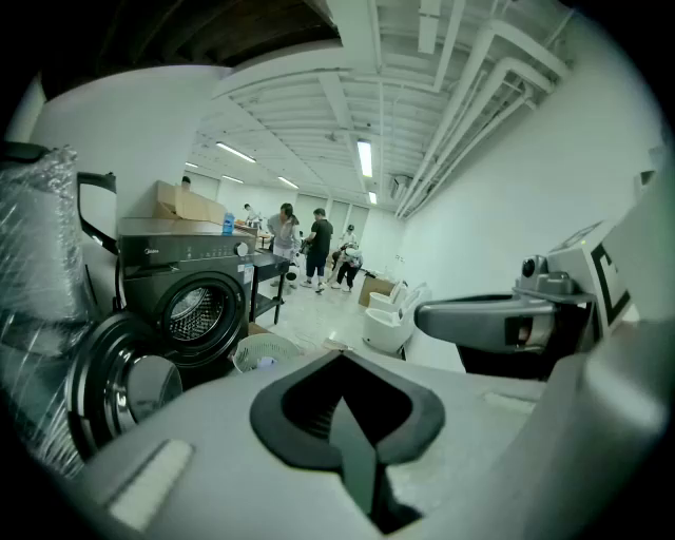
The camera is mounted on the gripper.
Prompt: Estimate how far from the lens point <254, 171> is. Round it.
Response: 438 cm.

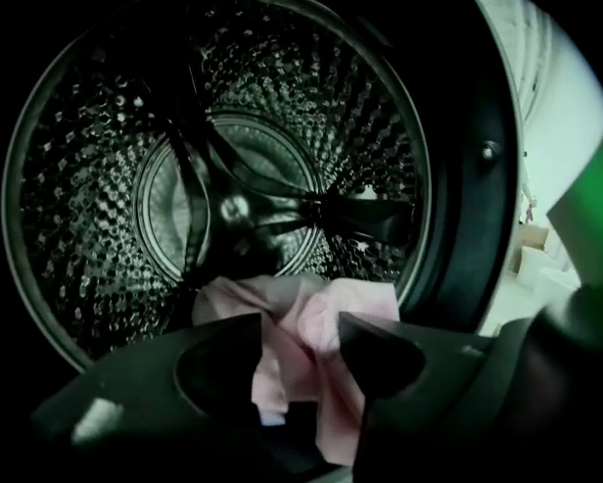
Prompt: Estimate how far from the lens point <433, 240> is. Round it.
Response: 12 cm.

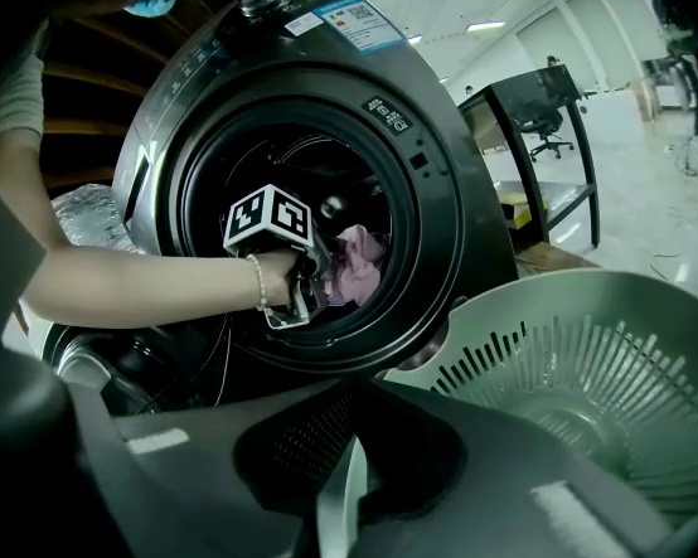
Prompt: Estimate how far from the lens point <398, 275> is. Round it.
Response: 27 cm.

